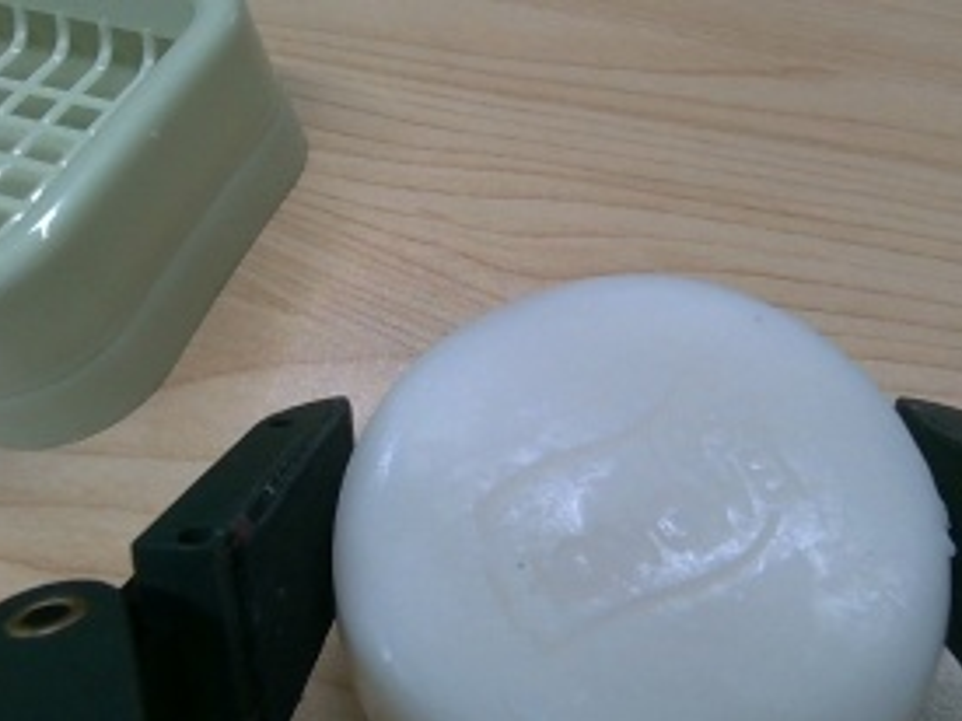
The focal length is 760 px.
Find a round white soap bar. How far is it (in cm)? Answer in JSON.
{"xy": [641, 533], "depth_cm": 6.9}
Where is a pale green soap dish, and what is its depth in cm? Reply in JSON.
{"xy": [57, 138], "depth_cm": 13.6}
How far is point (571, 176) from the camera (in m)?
0.15
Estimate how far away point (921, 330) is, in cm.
13.1
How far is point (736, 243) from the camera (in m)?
0.14
